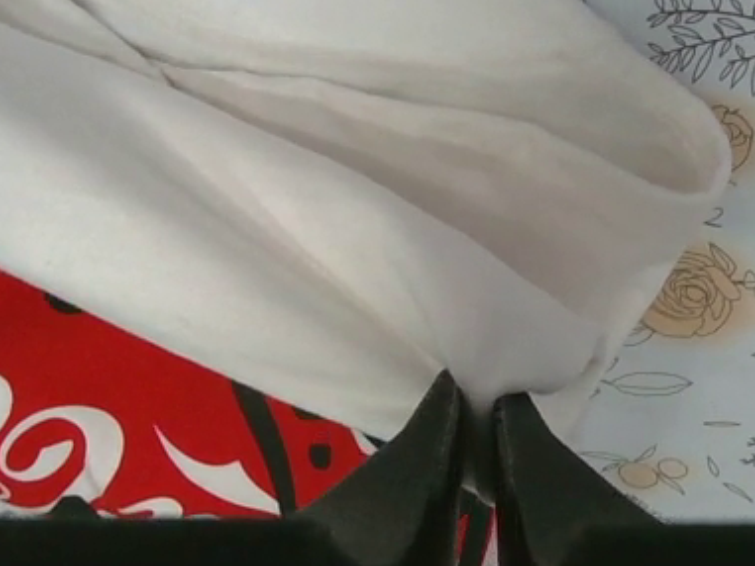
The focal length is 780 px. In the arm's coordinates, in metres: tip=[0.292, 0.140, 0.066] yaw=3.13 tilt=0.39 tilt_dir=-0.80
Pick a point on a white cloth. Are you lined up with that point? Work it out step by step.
White cloth: at (442, 177)
Going straight down, the gripper lands at: (528, 276)
Error right in the image ~ -0.021 m
Error up in the image ~ 0.021 m
Image right, in the arm's axes = (cos(yaw), sin(yaw)) = (cos(3.13), sin(3.13)) = (-1.000, 0.012)
Image up, in the arm's axes = (-sin(yaw), cos(yaw)) = (-0.012, -1.000)
Move = error right * image right + error up * image up = -0.021 * (-1.000, 0.012) + 0.021 * (-0.012, -1.000) = (0.021, -0.021) m
New position = tip + move = (0.292, 0.140) + (0.021, -0.021) = (0.313, 0.119) m
Length of the move = sqrt(0.021**2 + (-0.021)**2) = 0.030 m
Lined up (within 0.02 m)? 0.030 >= 0.02, so no
